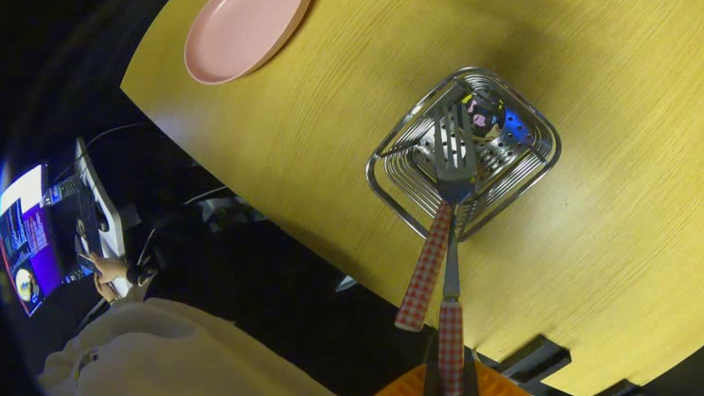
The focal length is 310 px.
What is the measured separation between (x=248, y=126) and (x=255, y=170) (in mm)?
58

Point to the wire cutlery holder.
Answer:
(527, 150)

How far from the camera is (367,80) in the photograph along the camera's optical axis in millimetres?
265

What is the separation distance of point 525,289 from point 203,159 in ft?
1.41

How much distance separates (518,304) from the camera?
25.4 cm

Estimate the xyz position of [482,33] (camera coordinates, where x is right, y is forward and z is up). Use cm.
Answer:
(9.1, 21.1, 16.3)

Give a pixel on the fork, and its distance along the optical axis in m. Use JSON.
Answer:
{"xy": [454, 155], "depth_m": 0.161}

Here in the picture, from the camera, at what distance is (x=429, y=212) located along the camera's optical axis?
0.27 m

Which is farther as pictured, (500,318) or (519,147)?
(500,318)

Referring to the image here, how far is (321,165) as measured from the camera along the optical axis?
30.8 centimetres

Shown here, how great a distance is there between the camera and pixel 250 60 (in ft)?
1.02

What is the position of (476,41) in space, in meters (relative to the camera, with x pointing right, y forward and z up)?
(0.087, 0.215, 0.155)

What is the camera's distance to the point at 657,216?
6.87 inches

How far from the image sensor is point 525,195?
22.9cm

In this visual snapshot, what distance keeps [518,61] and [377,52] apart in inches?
4.76

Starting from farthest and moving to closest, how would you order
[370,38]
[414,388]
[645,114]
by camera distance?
[370,38] > [645,114] > [414,388]

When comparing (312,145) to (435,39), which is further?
(312,145)

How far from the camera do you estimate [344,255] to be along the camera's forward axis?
32.7cm

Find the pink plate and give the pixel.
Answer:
[250, 18]

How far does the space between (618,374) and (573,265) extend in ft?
0.70

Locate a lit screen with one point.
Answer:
(27, 235)
